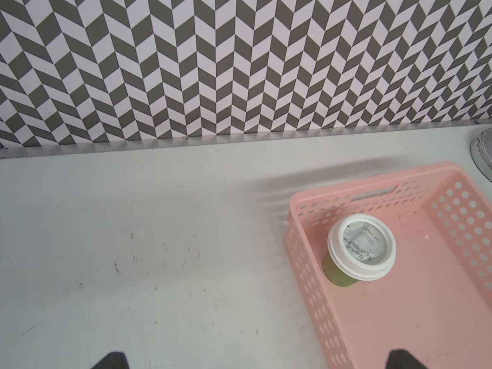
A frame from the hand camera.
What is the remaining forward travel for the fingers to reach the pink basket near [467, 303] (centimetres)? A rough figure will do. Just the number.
20
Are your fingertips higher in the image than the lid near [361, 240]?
no
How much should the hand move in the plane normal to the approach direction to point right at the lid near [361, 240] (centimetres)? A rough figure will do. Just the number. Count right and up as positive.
[13, -8]
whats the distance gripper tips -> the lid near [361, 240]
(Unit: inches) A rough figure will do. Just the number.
10
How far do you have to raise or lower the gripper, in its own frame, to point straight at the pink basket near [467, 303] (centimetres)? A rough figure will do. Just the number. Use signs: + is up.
-18
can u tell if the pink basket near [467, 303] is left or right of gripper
right
